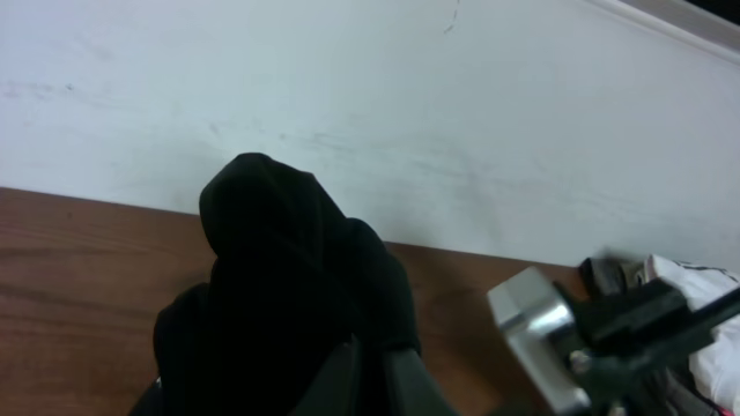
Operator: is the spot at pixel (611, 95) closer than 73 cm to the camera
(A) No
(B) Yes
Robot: B
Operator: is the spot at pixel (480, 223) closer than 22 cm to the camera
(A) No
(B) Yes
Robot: A
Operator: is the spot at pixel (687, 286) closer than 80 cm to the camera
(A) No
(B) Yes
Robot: B
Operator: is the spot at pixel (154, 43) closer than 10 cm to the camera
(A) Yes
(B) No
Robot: B
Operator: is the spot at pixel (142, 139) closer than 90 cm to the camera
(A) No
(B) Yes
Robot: B
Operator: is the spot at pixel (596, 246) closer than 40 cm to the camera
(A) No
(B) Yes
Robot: A
